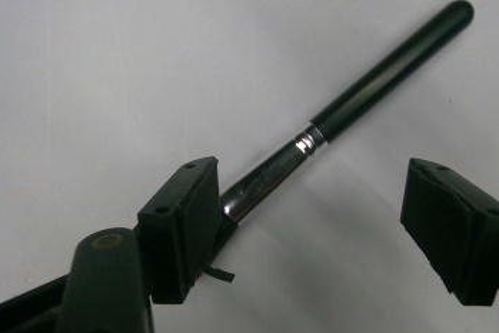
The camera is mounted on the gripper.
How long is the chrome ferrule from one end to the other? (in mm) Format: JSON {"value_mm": 46}
